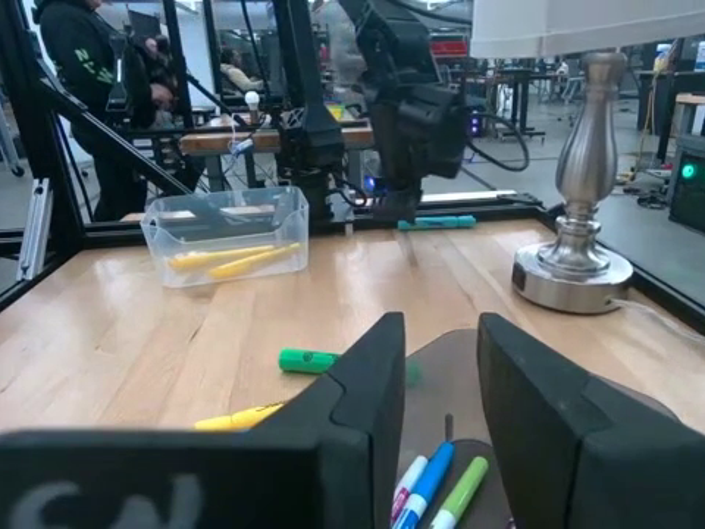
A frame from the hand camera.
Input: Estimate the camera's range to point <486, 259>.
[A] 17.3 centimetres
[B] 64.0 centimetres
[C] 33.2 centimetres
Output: [B] 64.0 centimetres
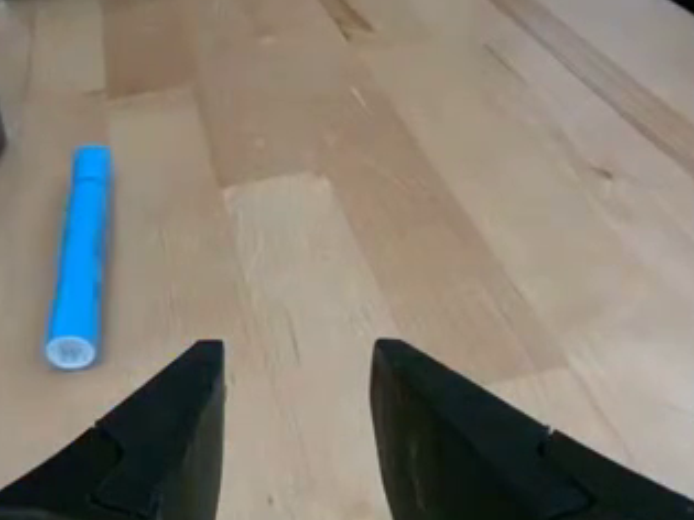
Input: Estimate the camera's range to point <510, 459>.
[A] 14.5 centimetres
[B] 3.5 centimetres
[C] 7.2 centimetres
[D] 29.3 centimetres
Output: [C] 7.2 centimetres
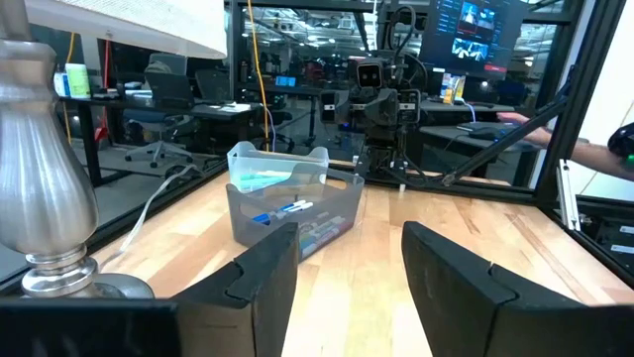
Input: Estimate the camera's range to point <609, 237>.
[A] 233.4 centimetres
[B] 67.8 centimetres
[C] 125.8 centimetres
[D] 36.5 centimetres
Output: [B] 67.8 centimetres
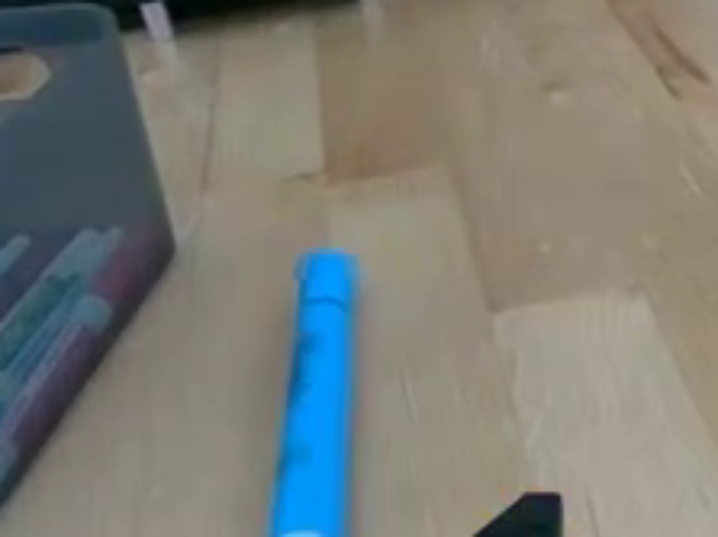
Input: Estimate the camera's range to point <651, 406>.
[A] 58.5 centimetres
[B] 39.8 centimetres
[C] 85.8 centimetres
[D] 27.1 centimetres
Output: [D] 27.1 centimetres
